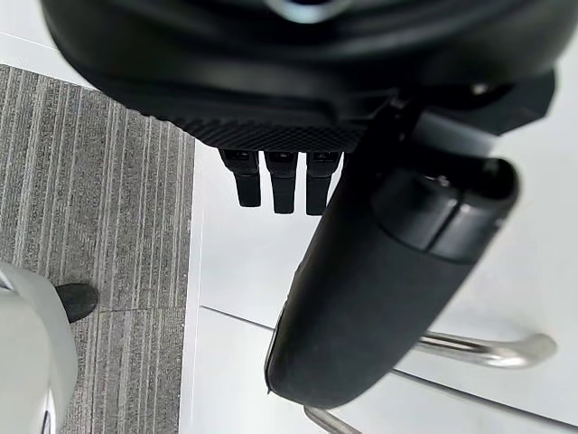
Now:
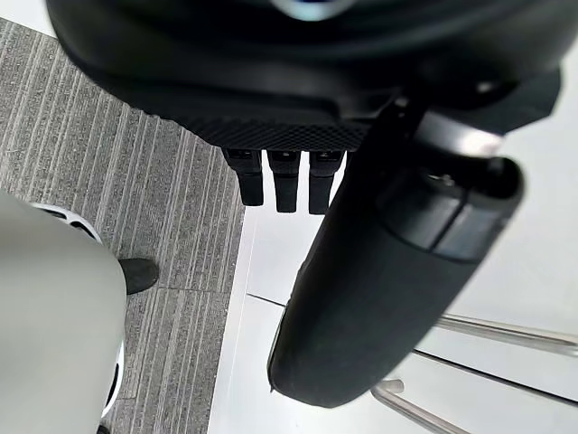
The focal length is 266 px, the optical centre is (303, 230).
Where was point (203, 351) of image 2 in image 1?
[162, 372]
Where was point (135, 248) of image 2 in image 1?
[66, 273]
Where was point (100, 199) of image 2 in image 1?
[17, 223]
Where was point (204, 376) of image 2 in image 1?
[166, 397]
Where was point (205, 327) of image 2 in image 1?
[161, 347]
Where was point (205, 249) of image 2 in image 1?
[150, 263]
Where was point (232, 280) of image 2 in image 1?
[185, 292]
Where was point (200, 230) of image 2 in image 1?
[141, 243]
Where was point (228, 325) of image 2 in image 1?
[187, 341]
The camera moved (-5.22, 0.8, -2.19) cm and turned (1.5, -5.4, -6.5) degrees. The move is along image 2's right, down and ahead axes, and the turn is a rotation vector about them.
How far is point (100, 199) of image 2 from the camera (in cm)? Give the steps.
Match in image 1: (17, 223)
Lens distortion: too large to triangulate
Estimated depth ≈ 51.7 cm
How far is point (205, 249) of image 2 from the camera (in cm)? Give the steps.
Match in image 1: (150, 263)
Lens distortion: small
With the camera's turn undone = (150, 263) rotated by (-1.5, 5.4, 6.5) degrees = (178, 253)
Shift in x = 178 − 205 = -27 px
Pixels from centre = 178 − 303 = -125 px
Depth = (focal length × move right − pixels from centre × move ahead) / shift = (266 × (-5.22) − (-125) × (-2.19)) / (-27) = (-1388.52 − 273.75) / (-27) = -1662.27 / (-27) = 61.6 cm
